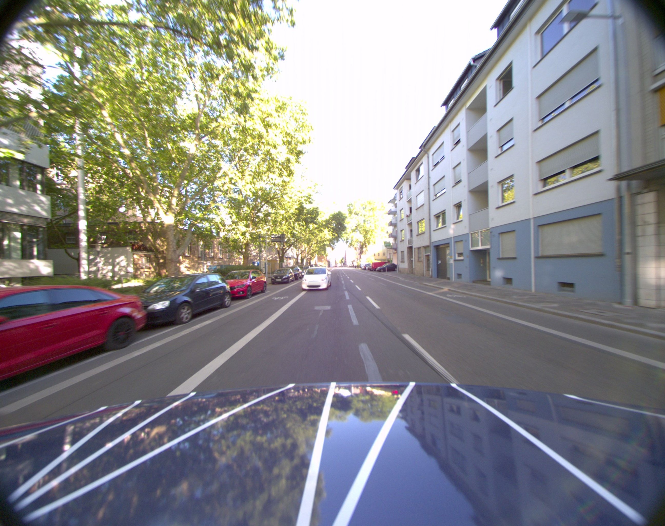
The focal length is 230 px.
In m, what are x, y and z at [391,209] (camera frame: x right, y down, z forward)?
(13.29, -12.88, 54.08)

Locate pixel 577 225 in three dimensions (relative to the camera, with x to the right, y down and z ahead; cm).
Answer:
(901, -146, 862)

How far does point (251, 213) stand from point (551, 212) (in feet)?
77.8

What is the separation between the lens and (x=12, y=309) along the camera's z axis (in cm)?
342

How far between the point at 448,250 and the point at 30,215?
30954 millimetres

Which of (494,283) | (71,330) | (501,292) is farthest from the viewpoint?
(494,283)

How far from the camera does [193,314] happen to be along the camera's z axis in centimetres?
740

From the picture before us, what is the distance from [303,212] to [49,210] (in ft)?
62.3

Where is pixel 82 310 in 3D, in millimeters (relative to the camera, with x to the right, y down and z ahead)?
(-4580, 806, 4249)

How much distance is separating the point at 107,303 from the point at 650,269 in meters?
13.6

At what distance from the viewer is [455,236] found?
17.4 meters

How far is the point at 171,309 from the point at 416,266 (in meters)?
24.3

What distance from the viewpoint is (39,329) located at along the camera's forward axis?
355 cm

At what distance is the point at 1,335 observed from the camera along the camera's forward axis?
3.13 meters

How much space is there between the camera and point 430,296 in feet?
40.0

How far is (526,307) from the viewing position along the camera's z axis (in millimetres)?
8368

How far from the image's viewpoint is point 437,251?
21.5 meters

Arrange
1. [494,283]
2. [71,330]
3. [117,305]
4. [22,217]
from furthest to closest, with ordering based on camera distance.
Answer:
[22,217] > [494,283] > [117,305] > [71,330]

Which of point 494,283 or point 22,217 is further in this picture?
point 22,217

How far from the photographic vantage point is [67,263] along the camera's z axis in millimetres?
26614

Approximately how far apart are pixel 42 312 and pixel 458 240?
1938 cm

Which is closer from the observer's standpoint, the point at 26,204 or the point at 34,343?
the point at 34,343
